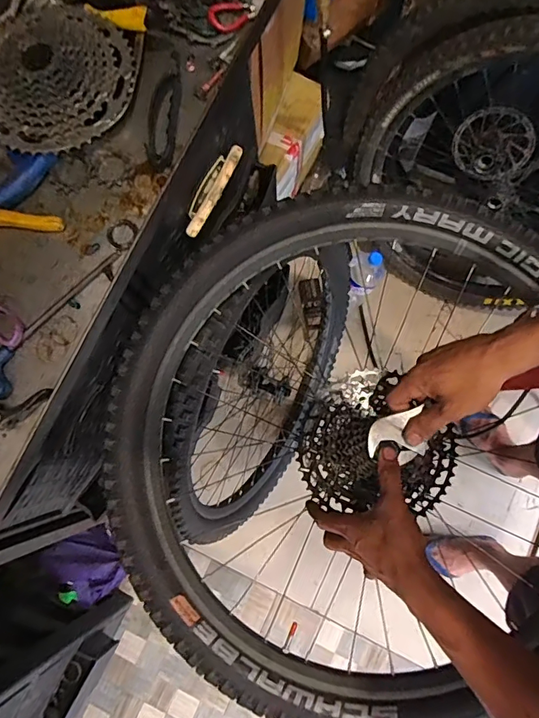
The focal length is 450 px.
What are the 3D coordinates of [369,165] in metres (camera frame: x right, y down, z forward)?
(0.243, -0.469, 1.118)

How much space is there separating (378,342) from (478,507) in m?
0.524

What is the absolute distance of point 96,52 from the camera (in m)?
0.490

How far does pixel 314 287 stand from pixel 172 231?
723 mm

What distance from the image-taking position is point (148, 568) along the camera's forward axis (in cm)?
55.4

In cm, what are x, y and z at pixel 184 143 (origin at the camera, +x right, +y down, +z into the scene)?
(-9.5, -24.0, 51.4)

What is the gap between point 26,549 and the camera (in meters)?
0.586

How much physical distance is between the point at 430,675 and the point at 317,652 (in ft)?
2.335

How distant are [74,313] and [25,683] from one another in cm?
70.2

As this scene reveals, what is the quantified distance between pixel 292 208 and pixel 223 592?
39.62 inches

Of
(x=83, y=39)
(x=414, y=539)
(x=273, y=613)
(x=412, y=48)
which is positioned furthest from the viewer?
(x=273, y=613)

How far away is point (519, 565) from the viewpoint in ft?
3.026

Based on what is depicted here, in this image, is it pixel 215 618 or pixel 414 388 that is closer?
pixel 414 388

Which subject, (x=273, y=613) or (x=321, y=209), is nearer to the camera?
(x=321, y=209)

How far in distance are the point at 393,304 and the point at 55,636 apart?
115.8cm

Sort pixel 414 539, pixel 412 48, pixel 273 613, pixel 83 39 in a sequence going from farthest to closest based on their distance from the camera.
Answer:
1. pixel 273 613
2. pixel 412 48
3. pixel 83 39
4. pixel 414 539

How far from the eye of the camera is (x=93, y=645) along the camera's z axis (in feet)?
3.334

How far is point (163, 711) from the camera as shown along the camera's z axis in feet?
3.815

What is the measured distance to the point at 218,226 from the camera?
0.716 m

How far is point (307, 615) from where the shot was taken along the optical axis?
1.178 m

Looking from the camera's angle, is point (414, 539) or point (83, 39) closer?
point (414, 539)

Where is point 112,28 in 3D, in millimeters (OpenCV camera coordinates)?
(-172, -362, 507)

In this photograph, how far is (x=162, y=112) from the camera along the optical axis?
1.665 ft
